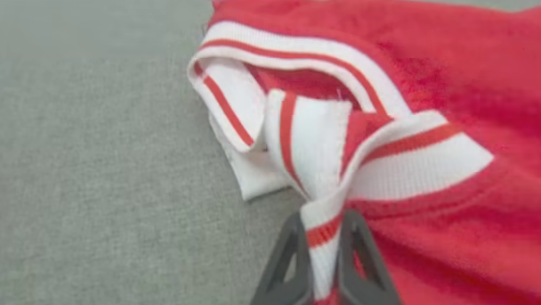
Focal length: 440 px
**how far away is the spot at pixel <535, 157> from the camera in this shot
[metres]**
Close to 0.139 metres.

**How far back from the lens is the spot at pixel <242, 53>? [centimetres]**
Looks like 18.0 centimetres.

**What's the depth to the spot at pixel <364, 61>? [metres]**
Depth: 0.162 metres.

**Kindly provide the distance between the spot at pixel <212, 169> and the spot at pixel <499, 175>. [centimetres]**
10.7 centimetres

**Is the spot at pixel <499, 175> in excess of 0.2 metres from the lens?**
no

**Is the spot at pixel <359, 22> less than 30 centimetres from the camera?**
yes

